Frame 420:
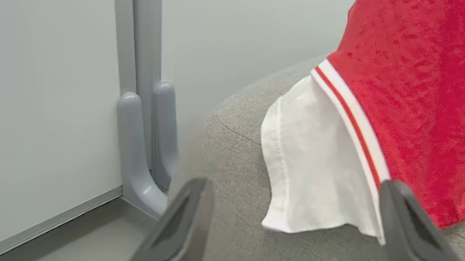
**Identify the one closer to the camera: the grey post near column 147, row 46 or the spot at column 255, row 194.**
the spot at column 255, row 194

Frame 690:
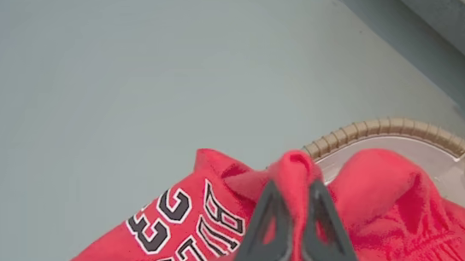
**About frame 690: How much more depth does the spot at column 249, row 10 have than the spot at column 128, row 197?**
around 11.1 cm

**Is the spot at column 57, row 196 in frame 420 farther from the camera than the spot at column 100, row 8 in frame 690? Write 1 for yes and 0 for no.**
1

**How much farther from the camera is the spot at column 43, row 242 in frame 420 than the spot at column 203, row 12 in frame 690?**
18.1 cm

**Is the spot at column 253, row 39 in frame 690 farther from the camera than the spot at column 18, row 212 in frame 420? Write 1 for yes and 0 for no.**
0

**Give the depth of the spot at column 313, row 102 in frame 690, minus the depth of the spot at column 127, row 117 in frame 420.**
-22.4 cm

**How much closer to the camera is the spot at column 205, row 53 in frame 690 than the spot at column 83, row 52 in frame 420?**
10.9 cm

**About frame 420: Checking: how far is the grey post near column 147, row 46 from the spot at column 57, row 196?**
around 27.1 cm

